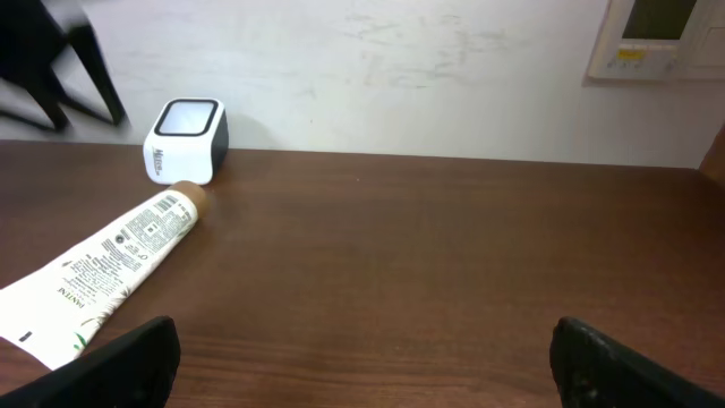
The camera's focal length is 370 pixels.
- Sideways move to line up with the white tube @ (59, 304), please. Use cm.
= 22.5 to the left
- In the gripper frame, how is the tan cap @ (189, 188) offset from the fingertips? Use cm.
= 18.7 to the left; 8.1 down; 29.7 forward
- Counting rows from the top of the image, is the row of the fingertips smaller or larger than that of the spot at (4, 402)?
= Smaller
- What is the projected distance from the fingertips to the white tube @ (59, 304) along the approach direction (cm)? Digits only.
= 14.3
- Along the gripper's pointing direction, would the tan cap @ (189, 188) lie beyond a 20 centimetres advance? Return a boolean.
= True
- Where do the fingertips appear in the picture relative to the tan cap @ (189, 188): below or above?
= Below
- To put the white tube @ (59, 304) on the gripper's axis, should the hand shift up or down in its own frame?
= down
